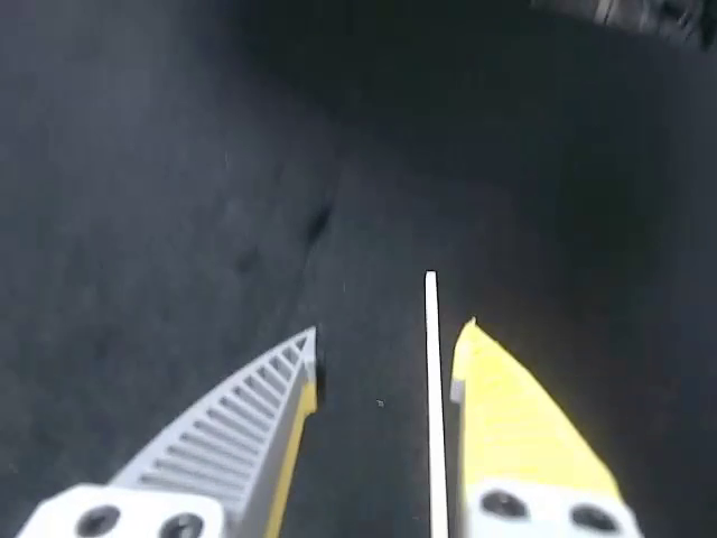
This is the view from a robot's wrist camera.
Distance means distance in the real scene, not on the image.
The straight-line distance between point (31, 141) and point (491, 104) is 22.3 centimeters.
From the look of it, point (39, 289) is 23.4 centimeters from the camera.
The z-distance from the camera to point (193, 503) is 7.4 centimeters.
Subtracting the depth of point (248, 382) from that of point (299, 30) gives 14.4 centimeters.
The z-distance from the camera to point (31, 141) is 24.2 centimeters.
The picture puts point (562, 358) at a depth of 24.4 centimeters.
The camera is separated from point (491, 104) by 25.6 centimeters.
